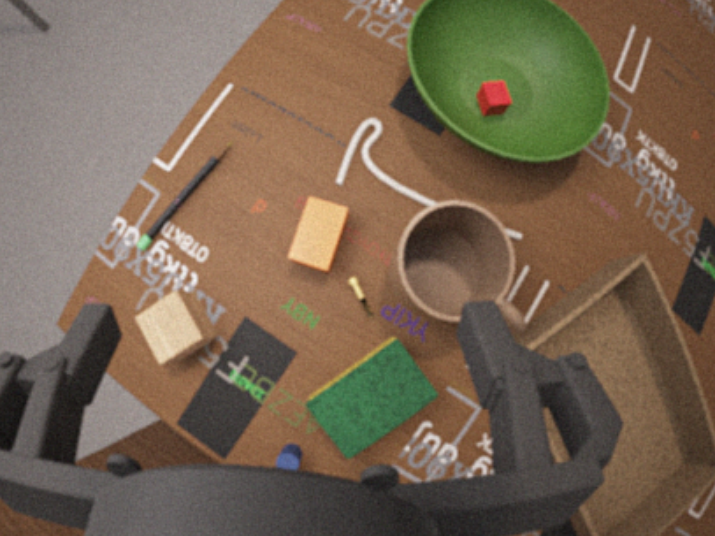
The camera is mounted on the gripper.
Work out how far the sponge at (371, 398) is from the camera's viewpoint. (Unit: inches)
12.5 in
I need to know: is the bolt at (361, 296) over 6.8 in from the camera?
yes
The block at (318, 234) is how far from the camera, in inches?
13.1 in
